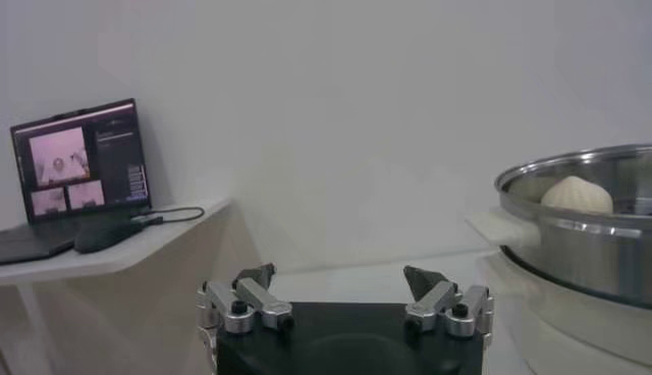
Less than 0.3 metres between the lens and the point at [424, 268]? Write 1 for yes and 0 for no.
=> 0
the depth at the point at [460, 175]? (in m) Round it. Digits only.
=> 0.69
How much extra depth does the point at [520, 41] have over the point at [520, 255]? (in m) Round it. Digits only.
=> 0.29
